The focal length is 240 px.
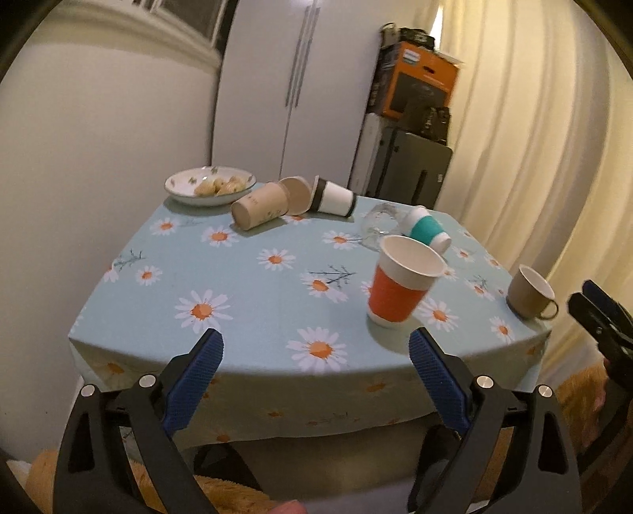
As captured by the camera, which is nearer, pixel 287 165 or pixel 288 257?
pixel 288 257

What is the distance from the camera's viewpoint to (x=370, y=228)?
0.473 meters

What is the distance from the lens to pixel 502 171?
0.896m

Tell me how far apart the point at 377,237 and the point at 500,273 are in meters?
0.329

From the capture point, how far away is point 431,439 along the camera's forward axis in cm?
48.4

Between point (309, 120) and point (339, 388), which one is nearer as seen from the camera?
point (339, 388)

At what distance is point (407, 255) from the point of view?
0.264m

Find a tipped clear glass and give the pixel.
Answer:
(378, 225)

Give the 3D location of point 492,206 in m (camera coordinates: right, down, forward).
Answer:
(0.894, -0.298, 0.993)

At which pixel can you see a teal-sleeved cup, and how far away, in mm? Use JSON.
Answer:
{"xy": [427, 229], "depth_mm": 426}

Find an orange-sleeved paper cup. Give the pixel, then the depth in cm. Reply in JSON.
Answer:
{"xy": [402, 283], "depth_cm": 23.2}

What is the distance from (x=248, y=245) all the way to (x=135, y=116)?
680 millimetres

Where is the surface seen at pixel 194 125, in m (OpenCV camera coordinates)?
(-0.687, -0.777, 1.077)

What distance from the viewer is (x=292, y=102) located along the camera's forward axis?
52.99 inches

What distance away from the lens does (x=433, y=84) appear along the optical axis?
3.537 ft

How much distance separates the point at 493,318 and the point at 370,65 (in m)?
1.703

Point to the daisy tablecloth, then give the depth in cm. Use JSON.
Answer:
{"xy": [253, 277], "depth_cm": 30.6}

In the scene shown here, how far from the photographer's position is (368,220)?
460mm

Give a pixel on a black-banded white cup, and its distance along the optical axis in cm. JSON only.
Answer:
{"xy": [334, 198], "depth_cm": 46.8}

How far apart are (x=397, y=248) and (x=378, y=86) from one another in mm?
1573

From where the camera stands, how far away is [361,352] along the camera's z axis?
242 millimetres

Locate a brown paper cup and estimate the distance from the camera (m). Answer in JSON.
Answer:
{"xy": [261, 206], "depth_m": 0.379}

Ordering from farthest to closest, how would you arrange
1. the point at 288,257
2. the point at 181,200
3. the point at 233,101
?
the point at 233,101
the point at 181,200
the point at 288,257
